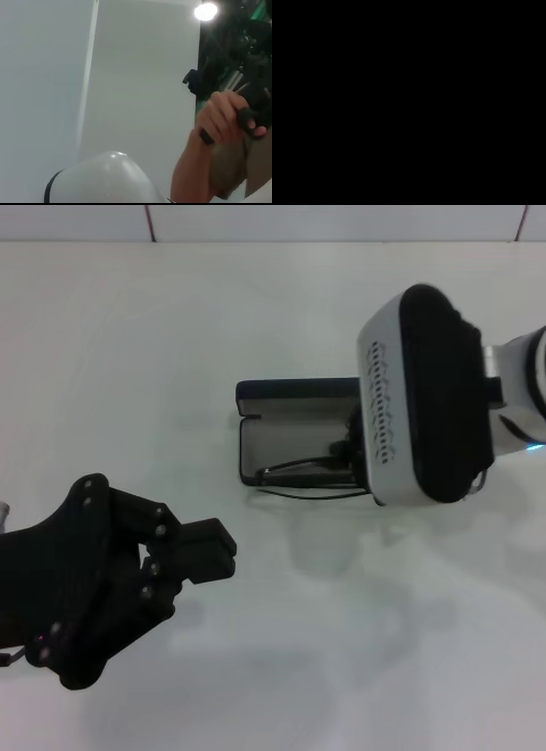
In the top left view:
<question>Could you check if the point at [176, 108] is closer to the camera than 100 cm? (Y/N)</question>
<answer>N</answer>
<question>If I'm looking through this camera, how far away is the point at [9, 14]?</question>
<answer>Maybe 91 cm.</answer>
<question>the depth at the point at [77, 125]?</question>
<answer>84 cm.</answer>
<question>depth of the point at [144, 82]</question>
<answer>The camera is 208 cm from the point at [144, 82].</answer>
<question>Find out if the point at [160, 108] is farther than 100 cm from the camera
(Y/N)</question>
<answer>Y</answer>
